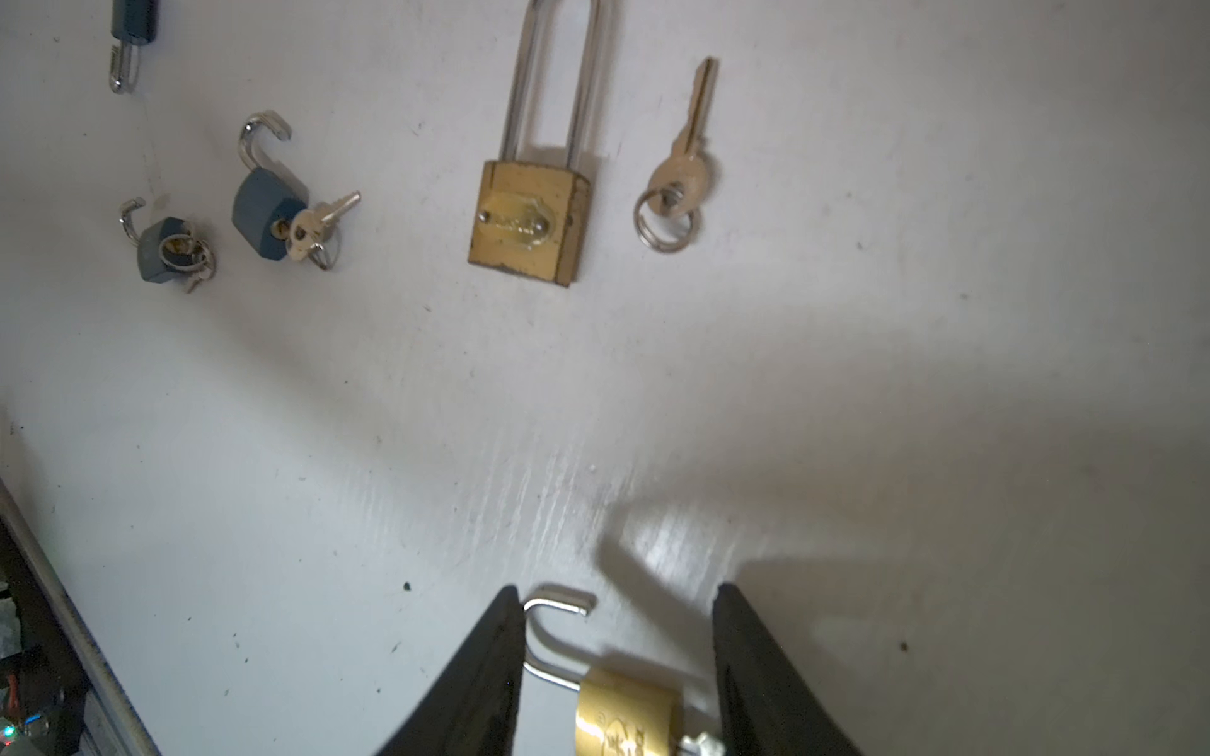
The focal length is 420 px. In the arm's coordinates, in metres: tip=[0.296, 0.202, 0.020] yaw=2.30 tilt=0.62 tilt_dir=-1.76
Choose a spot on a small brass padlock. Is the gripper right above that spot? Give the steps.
Small brass padlock: at (626, 714)
Going straight down, the gripper lands at: (637, 580)
Offset right in the image ≈ -0.001 m
Offset up in the image ≈ -0.028 m
Image right, in the arm's axes = (cos(yaw), sin(yaw)) = (cos(2.30), sin(2.30)) = (-0.666, 0.746)
Image up, in the arm's axes = (-sin(yaw), cos(yaw)) = (-0.746, -0.666)
Move = offset right × image right + offset up × image up = -0.001 × (-0.666, 0.746) + (-0.028) × (-0.746, -0.666) = (0.022, 0.018) m
New position = tip + move = (0.296, 0.202) + (0.022, 0.018) = (0.318, 0.220) m
Distance to move = √(0.022² + 0.018²) = 0.028 m
Lined up (within 0.02 m)? 0.028 ≥ 0.02, so no
